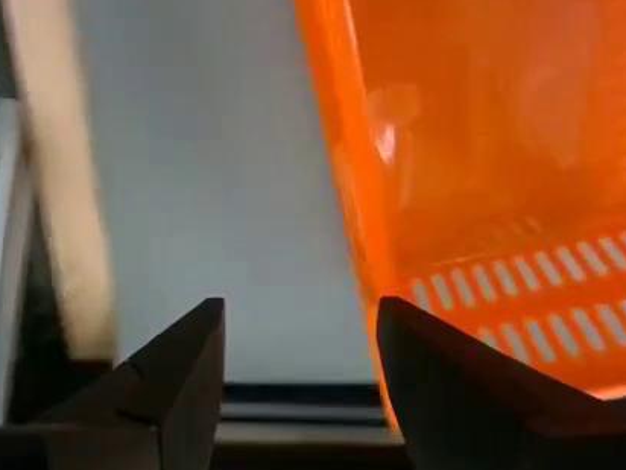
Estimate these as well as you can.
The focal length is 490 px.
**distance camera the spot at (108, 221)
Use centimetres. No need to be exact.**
around 16 cm

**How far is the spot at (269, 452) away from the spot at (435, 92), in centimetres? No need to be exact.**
around 17 cm

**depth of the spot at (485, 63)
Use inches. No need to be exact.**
around 6 in

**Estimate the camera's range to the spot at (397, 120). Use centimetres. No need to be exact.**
around 16 cm

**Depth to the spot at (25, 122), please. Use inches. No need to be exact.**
around 6 in

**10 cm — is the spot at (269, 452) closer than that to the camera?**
no

